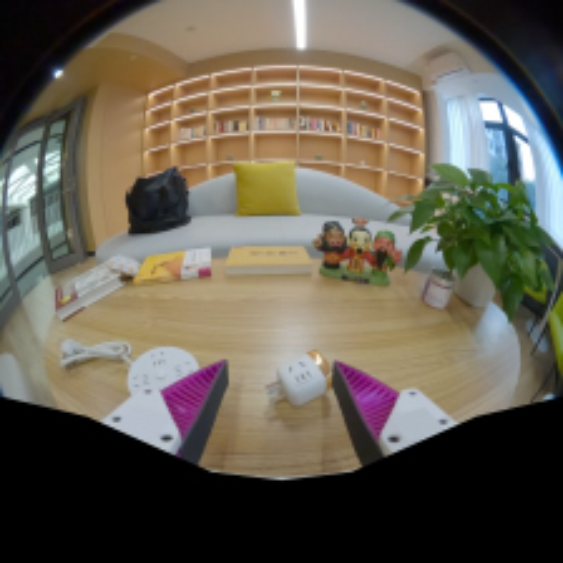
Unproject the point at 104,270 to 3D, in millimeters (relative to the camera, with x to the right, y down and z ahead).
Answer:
(-467, -28, 434)

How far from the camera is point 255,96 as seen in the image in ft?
6.41

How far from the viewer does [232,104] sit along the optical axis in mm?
2097

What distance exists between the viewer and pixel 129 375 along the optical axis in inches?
7.92

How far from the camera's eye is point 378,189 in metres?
2.58

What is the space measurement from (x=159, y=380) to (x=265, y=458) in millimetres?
145

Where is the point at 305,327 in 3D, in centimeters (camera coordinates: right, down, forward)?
(3.8, 7.6, 35.0)

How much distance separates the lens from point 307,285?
18.69 inches

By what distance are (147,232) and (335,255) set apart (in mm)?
987

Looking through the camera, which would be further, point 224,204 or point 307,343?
point 224,204

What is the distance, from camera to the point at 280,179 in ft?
4.16

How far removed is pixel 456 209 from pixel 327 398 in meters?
0.48

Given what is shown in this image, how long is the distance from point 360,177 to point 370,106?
3.544 feet

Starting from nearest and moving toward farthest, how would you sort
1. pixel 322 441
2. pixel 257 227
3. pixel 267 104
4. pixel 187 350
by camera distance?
pixel 322 441, pixel 187 350, pixel 257 227, pixel 267 104

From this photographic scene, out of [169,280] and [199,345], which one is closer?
[199,345]

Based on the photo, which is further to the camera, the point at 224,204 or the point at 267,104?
the point at 267,104

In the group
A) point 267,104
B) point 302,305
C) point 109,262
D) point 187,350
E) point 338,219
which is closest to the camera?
point 187,350

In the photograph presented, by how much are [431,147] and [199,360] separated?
3.38 meters

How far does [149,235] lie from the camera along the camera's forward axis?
979 mm

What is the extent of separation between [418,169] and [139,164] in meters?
3.81

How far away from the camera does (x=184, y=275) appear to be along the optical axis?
47.8cm

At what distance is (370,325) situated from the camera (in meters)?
0.35

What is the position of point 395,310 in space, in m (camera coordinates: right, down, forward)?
(0.224, 0.058, 0.389)
